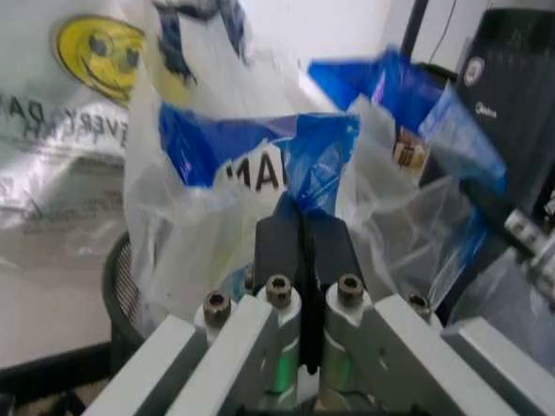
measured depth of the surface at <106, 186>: 323 mm.
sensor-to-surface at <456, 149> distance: 240 mm.
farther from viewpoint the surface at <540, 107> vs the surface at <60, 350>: The surface at <540, 107>.
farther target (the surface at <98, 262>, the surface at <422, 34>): The surface at <422, 34>.
